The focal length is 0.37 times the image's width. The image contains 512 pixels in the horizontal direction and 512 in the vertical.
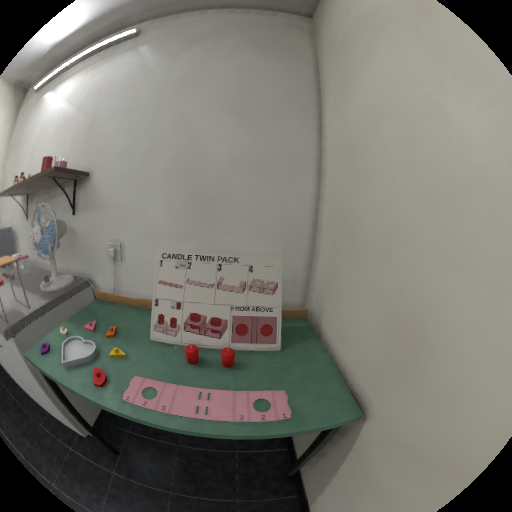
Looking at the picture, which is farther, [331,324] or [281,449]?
[281,449]

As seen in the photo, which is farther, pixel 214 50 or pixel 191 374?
pixel 214 50

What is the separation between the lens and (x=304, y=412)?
311 millimetres

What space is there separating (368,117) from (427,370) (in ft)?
1.924

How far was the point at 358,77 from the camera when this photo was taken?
1.075 ft

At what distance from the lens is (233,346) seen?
527 millimetres

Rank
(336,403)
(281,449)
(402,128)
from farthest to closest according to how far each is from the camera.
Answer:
(281,449)
(336,403)
(402,128)

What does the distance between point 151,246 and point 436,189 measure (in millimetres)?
911

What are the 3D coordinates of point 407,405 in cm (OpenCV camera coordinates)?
(27.9, 27.5, 18.6)

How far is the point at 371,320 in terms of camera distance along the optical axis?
367 millimetres

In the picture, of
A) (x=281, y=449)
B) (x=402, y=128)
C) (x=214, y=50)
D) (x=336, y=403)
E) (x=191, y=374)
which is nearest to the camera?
(x=402, y=128)

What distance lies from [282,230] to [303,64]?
2.851 ft

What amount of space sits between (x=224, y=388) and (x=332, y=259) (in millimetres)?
509

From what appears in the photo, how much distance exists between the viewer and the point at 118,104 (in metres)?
0.539

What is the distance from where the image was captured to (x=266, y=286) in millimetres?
594

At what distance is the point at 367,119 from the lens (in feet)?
1.156

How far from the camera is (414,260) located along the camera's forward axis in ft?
0.846

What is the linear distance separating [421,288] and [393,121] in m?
0.356

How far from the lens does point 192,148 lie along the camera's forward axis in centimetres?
64.3

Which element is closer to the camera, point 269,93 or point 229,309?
point 229,309

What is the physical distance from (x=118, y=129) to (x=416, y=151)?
1.089 metres

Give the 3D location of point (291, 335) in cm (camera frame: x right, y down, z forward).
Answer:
(12.7, 28.3, 62.4)

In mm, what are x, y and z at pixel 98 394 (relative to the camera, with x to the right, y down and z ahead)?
(-374, 329, 246)
